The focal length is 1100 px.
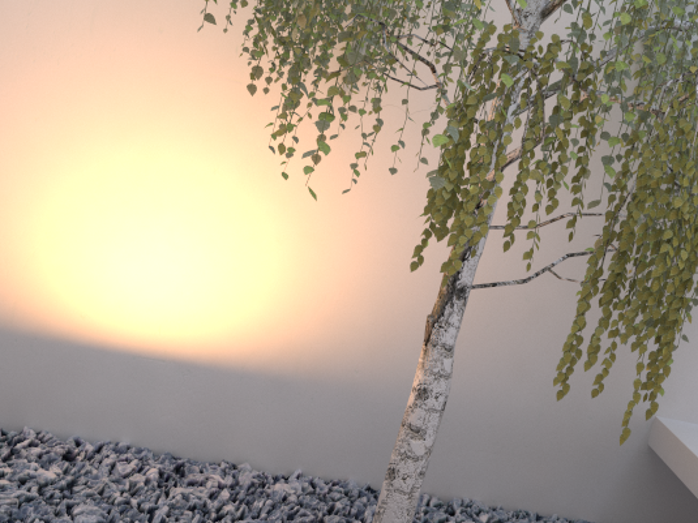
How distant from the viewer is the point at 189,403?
3759 mm

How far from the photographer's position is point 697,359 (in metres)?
3.73

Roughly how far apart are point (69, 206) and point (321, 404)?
93cm

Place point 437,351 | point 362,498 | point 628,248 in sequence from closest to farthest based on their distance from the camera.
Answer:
point 628,248 < point 437,351 < point 362,498

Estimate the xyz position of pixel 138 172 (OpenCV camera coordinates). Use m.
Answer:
(-0.58, -0.26, 3.68)

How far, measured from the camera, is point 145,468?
356 centimetres

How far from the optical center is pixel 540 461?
3.78 meters

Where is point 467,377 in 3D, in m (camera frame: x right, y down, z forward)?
(0.38, 0.39, 3.74)

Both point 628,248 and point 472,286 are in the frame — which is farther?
point 472,286

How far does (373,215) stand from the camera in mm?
3687

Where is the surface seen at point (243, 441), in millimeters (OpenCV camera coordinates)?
(-298, 566, 3772)

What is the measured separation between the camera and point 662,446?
142 inches

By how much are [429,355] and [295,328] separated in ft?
2.25

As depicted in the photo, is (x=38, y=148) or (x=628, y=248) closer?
(x=628, y=248)

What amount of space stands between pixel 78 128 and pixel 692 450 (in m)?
2.06

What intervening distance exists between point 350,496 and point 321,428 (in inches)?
9.6

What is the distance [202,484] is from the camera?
3.53m

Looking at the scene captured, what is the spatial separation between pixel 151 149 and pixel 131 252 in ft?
1.03

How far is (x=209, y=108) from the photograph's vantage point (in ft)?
12.0

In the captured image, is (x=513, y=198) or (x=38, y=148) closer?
(x=513, y=198)

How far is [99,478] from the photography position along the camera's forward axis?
3443 mm

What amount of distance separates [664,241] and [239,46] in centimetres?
182

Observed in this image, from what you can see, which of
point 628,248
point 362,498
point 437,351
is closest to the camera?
point 628,248
